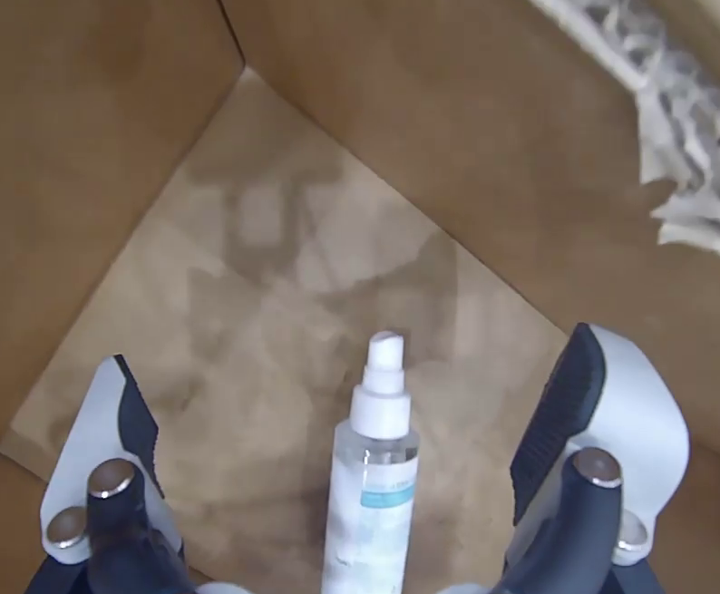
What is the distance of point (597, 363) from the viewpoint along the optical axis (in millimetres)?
88

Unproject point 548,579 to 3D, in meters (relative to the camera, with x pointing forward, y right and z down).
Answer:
(0.062, 0.027, 0.041)

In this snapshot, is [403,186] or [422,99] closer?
[422,99]

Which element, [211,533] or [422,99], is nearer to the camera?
[422,99]

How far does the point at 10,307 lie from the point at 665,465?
0.185 metres

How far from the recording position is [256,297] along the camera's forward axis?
207mm

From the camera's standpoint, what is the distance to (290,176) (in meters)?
0.200

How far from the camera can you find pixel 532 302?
0.212 m

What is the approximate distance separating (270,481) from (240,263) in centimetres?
11.0

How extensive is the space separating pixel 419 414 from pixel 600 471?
0.154 metres

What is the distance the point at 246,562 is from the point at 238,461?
57 millimetres

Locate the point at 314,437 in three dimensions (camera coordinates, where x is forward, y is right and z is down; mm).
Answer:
(219, -24, 71)

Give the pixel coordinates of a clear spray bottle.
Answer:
(374,524)

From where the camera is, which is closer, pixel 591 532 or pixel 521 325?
pixel 591 532

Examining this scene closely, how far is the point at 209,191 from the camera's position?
19.7cm

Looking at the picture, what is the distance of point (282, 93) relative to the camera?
188 millimetres

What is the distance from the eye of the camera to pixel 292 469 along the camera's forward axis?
221 millimetres

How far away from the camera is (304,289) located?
0.208 meters
